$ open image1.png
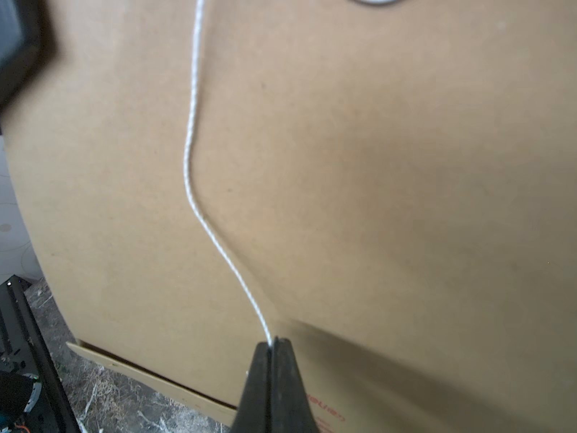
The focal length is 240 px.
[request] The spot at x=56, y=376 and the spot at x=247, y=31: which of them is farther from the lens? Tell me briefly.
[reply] My answer is the spot at x=56, y=376.
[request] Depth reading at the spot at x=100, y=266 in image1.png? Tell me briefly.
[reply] It's about 11.5 centimetres away.
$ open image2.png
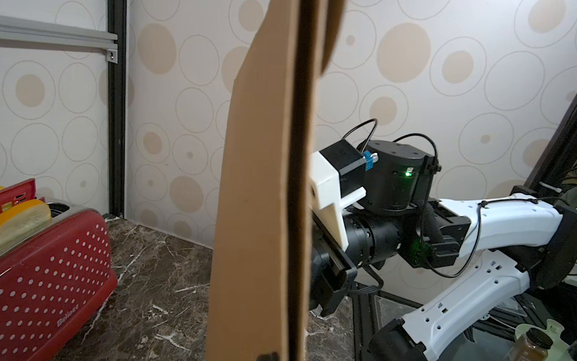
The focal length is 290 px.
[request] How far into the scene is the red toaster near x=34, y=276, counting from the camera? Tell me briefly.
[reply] Close to 38.0 centimetres.
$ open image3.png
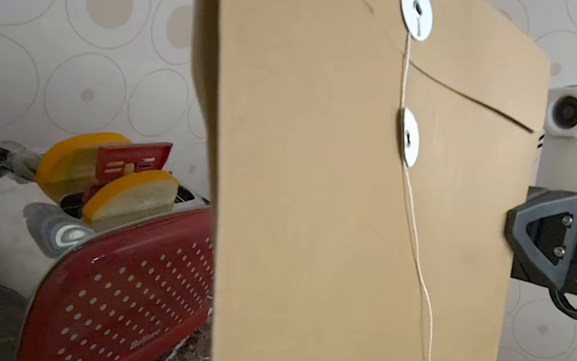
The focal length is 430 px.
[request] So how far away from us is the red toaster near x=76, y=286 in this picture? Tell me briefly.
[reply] The red toaster near x=76, y=286 sits about 40.4 centimetres away.
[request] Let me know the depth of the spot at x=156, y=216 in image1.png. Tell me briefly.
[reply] About 9.1 centimetres.
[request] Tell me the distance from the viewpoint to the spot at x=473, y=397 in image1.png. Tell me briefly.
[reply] Roughly 8.8 centimetres from the viewpoint.
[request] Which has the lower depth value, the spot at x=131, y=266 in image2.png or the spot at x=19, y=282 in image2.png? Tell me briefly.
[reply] Should be the spot at x=19, y=282 in image2.png.
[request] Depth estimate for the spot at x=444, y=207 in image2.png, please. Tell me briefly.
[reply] It's 40.3 centimetres away.
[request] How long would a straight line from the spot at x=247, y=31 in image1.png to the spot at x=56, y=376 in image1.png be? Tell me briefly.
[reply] Estimated: 56.0 centimetres.
